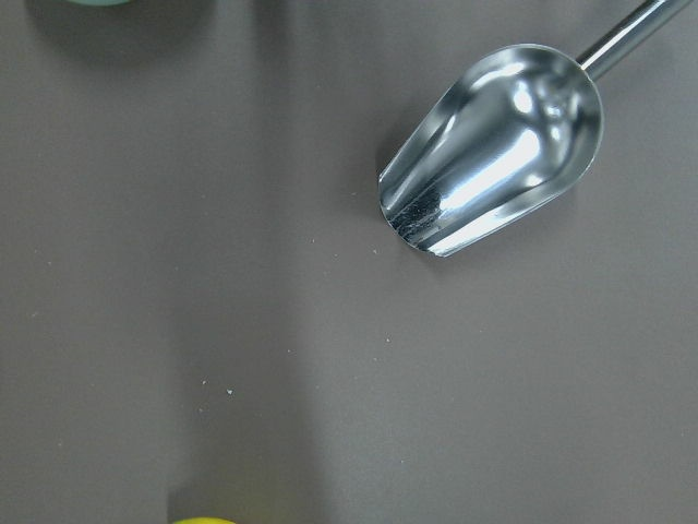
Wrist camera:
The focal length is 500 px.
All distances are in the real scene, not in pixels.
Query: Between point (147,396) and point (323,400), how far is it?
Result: roughly 12.5 centimetres
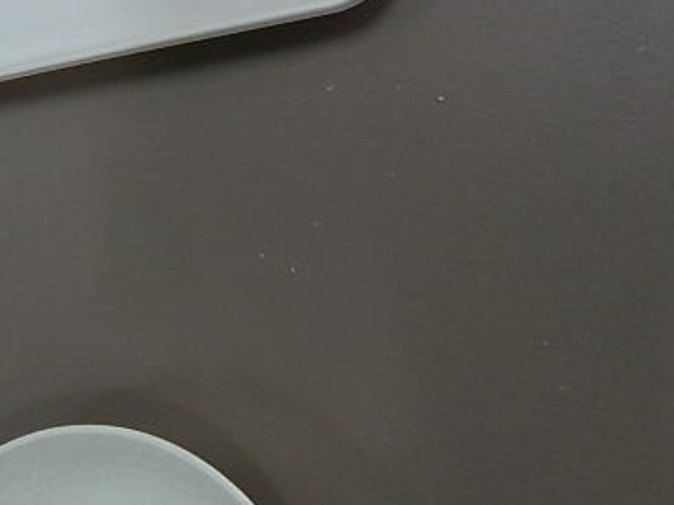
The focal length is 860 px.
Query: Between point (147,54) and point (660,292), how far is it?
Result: roughly 23.1 centimetres
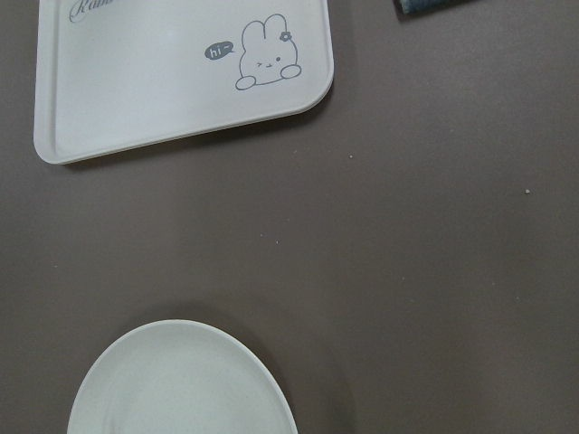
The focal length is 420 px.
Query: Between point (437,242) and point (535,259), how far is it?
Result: roughly 6.1 centimetres
